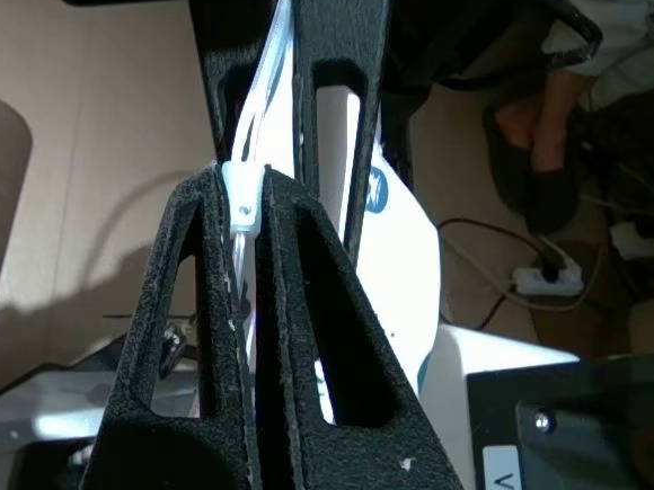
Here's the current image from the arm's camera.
Relative to the camera, the surface at column 318, row 69 sits at a depth of 131 millimetres.
Relative to the camera, the strip at column 246, row 201 sits at a depth of 111 millimetres.
Relative to the camera, the surface at column 344, row 153 sits at a depth of 135 millimetres.
Relative to the camera, the surface at column 545, row 239 sits at a depth of 1793 millimetres.
Relative to the camera, the surface at column 566, row 282 sits at a depth of 1680 millimetres.
Relative to the camera, the surface at column 135, row 210 sits at a depth of 1273 millimetres.
